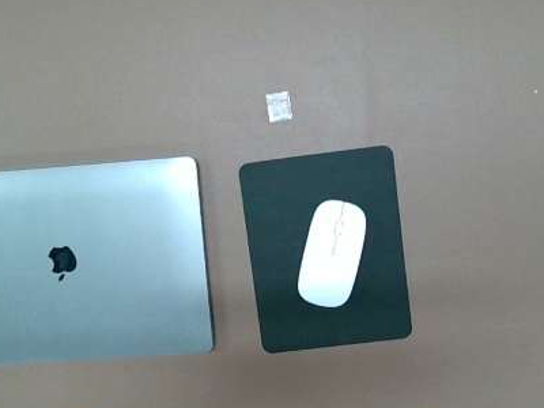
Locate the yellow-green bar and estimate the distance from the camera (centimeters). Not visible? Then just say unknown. unknown
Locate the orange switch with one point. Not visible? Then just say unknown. unknown
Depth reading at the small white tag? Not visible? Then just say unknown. 56.2 cm
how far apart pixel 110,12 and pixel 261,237 28.6 cm
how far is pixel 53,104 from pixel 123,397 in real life 33.3 cm
